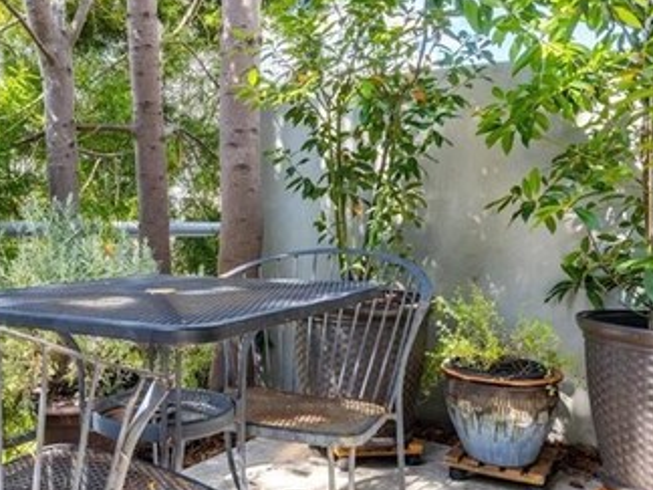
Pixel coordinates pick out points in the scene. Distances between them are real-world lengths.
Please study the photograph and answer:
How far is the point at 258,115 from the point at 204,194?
142cm

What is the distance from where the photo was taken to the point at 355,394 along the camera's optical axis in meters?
3.24

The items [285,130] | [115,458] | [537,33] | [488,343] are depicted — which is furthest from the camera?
[285,130]

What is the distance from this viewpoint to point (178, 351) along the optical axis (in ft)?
5.34

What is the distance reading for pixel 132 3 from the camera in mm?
3463

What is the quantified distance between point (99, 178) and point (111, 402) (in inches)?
103

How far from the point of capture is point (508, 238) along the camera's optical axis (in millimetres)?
3673

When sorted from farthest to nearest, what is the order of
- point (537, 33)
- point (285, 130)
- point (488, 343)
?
point (285, 130)
point (488, 343)
point (537, 33)

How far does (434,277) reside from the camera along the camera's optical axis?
3856 millimetres

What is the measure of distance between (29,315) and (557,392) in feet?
8.07

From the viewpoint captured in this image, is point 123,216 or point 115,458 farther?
point 123,216

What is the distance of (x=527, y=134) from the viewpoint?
2.86 metres

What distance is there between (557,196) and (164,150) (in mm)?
1884

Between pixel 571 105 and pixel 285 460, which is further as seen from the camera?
pixel 285 460

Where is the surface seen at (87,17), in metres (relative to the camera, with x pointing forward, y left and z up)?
(4.64, 1.67, 1.61)

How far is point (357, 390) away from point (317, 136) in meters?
1.23

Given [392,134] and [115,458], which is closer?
[115,458]

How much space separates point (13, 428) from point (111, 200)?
6.20 ft

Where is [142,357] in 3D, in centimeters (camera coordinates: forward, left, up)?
(310, 85, -52)

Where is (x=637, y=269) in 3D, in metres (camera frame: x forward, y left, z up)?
(2.64, -1.05, -0.08)

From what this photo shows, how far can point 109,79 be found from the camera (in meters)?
4.60

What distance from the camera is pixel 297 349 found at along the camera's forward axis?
11.1ft

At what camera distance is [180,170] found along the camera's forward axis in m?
4.99
